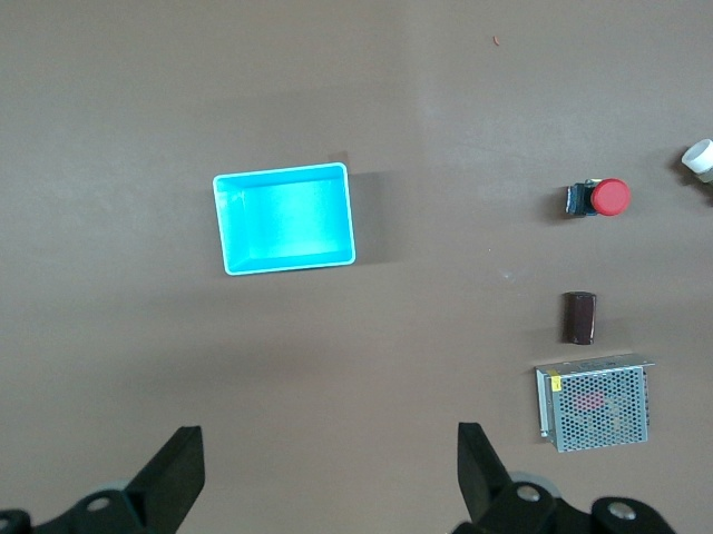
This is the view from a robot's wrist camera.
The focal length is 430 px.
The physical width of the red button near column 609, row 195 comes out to 4.0 centimeters.
